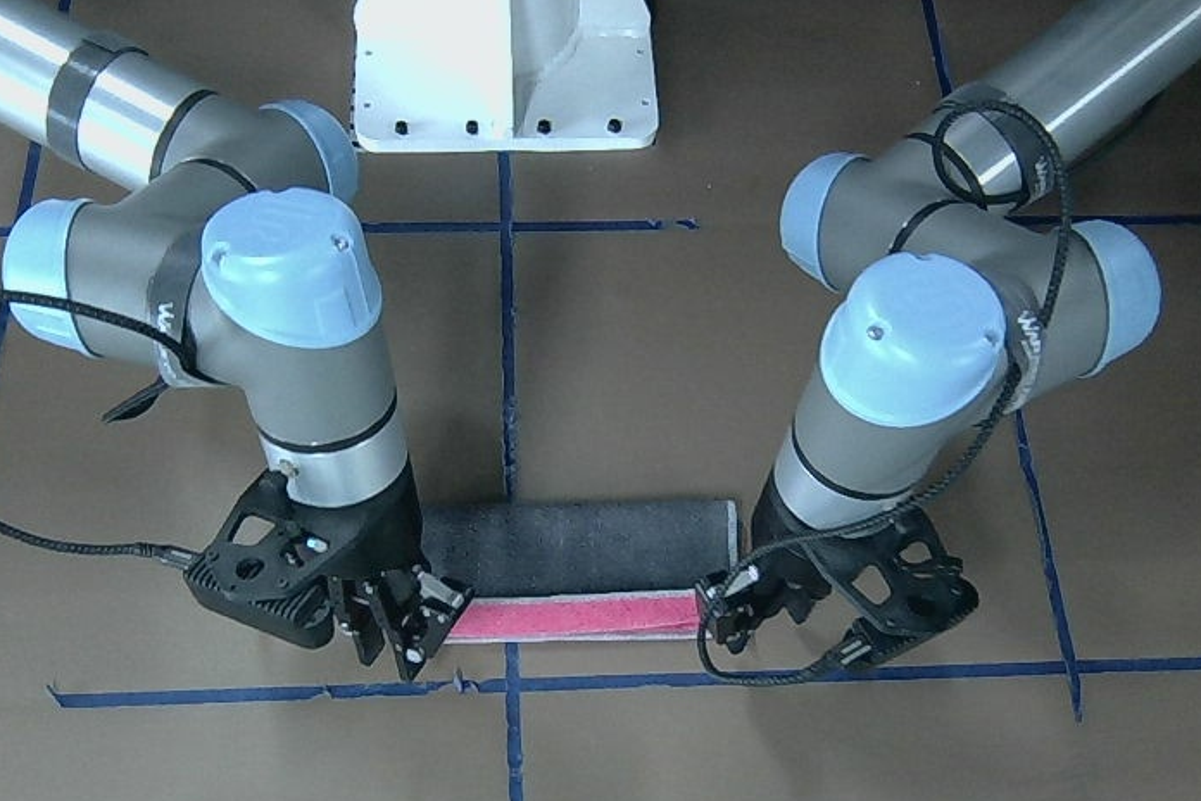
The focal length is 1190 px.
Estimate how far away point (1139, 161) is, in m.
1.06
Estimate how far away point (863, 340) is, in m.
0.55
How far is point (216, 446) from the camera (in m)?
0.90
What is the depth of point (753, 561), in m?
0.72
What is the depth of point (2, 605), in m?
0.84
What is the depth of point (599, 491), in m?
0.90
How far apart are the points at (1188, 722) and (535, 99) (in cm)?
71.9
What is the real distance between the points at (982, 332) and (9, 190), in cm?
81.7
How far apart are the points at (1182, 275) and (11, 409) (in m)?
0.96
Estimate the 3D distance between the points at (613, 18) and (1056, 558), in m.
0.60
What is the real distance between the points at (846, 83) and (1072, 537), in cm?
47.0
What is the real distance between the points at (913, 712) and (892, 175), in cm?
36.9
